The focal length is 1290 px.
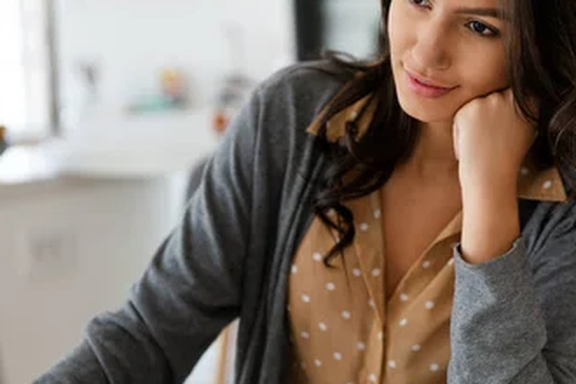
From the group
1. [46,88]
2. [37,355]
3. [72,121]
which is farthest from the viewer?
[72,121]

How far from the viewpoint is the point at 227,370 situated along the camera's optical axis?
2.01 m

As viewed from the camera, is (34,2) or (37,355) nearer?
(37,355)

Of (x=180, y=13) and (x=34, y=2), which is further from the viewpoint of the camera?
(x=180, y=13)

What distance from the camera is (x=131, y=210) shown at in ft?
12.0

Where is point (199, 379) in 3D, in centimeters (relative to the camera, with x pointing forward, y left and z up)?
(371, 25, -54)

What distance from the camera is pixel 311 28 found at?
4.87m

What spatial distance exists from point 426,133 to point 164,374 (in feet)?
1.26

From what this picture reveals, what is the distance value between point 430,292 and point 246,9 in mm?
3872

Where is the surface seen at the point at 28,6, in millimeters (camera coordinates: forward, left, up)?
(4151, 836, 600)

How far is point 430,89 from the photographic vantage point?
1246 mm

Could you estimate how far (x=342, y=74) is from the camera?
4.82ft

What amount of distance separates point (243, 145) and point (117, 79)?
3.82 metres

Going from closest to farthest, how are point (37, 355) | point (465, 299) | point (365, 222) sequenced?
point (465, 299), point (365, 222), point (37, 355)

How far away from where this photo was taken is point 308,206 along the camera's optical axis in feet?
4.57

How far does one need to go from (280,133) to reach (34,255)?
193 cm

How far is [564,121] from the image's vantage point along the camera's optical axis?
1.23m

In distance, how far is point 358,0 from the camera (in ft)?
15.8

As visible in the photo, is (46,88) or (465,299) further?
(46,88)

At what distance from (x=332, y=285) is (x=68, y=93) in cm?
386

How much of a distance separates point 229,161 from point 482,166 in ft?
1.02

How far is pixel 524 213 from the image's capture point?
134 centimetres

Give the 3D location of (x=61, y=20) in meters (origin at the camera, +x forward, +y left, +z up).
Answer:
(5.15, 0.90, 0.69)
